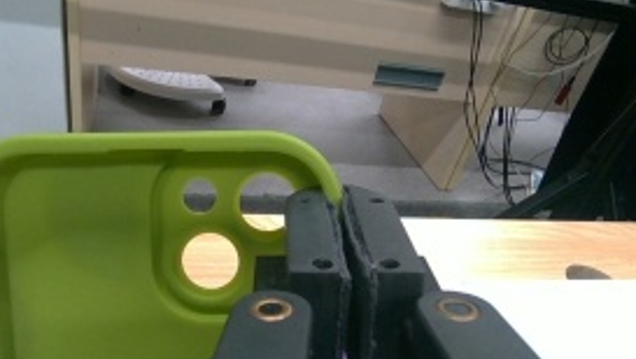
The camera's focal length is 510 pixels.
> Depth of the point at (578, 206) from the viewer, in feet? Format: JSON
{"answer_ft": 4.7}
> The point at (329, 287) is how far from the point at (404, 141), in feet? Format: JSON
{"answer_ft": 6.4}
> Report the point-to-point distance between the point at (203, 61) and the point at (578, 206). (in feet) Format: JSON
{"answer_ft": 3.6}
